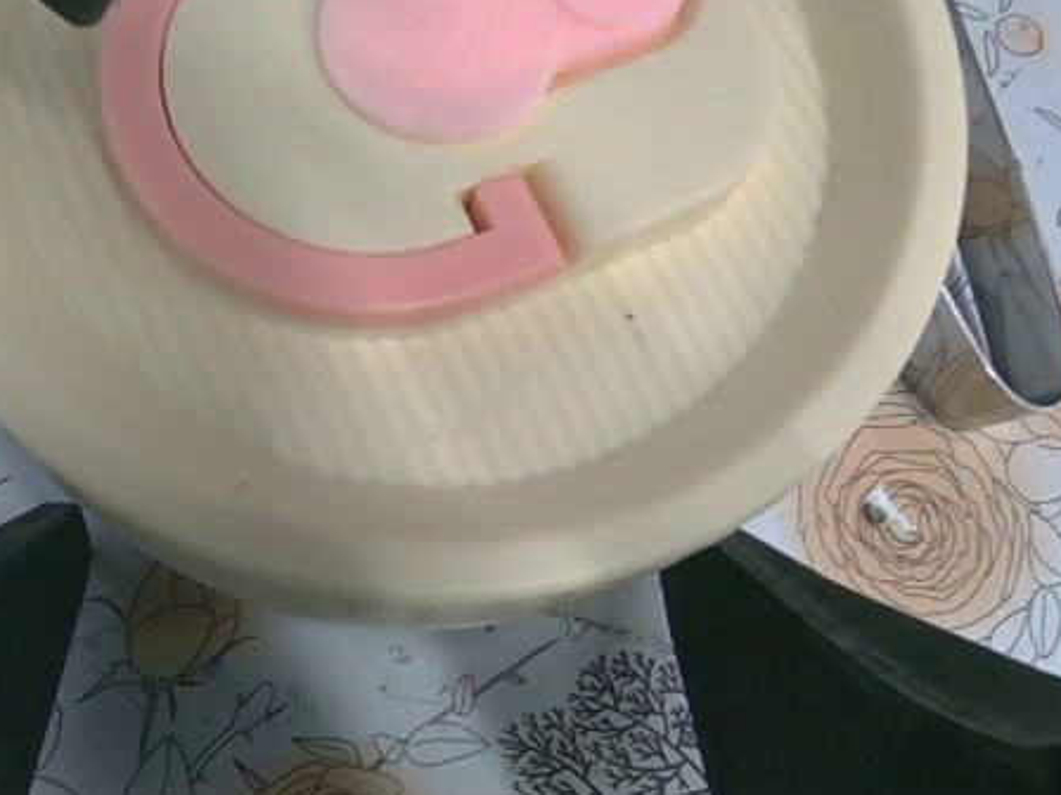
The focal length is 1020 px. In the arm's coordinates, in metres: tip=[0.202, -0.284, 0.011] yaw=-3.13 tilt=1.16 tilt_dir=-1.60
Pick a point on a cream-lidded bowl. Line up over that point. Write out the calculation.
Cream-lidded bowl: at (425, 337)
Where the gripper would land: (376, 529)
Offset right in the image ~ 0.000 m
Offset up in the image ~ 0.010 m
Image right, in the arm's axes = (cos(yaw), sin(yaw)) = (cos(-3.13), sin(-3.13)) = (-1.000, -0.012)
Image up, in the arm's axes = (-sin(yaw), cos(yaw)) = (0.012, -1.000)
Move = offset right * image right + offset up * image up = 0.000 * (-1.000, -0.012) + 0.010 * (0.012, -1.000) = (0.000, -0.010) m
Goal = tip + move = (0.202, -0.284) + (0.000, -0.010) = (0.202, -0.294) m
Length of the move = sqrt(0.000**2 + (-0.010)**2) = 0.010 m
Already lined up (within 0.02 m)? 0.010 < 0.02, so yes
